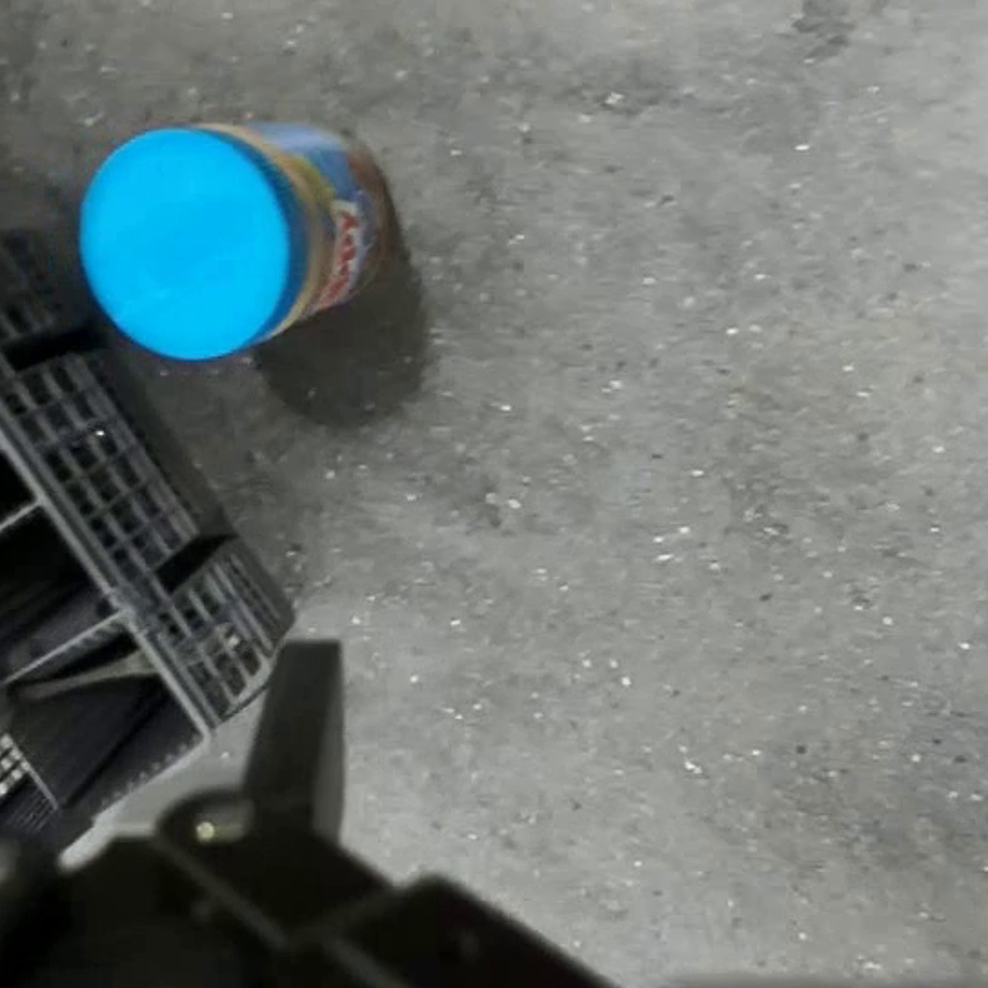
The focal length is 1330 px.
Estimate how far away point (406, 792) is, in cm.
61.7
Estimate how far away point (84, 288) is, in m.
0.574
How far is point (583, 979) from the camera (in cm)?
8.9
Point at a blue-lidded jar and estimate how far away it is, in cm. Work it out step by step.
Position in the image: (190, 242)
Edge pixels: (226, 124), (249, 350)
Span in the image = √((249 - 226)² + (350 - 124)²) = 227 px
True span ≈ 7.0 cm
Distance from the camera = focal length × true span / span in the image = 1330 × 7.0 / 227 = 41.0 cm
